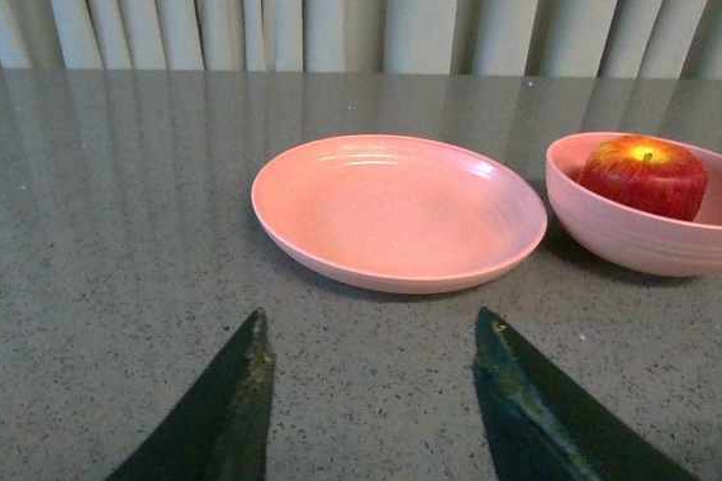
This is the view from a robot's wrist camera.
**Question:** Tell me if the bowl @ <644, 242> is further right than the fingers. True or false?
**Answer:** true

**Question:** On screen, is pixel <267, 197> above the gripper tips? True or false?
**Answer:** true

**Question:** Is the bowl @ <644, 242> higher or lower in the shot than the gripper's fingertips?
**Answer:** higher

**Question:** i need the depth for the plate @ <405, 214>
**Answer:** 36.5 centimetres

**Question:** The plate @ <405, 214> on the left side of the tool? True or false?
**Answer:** false

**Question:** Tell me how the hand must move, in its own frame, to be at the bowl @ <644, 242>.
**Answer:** right 17.1 centimetres; down 8.4 centimetres; forward 15.1 centimetres

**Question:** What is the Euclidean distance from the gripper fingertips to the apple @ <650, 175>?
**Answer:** 28.1 centimetres

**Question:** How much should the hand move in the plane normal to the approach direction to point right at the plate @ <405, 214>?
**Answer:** right 5.6 centimetres; down 11.7 centimetres

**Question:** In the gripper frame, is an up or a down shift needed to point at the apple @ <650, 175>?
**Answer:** down

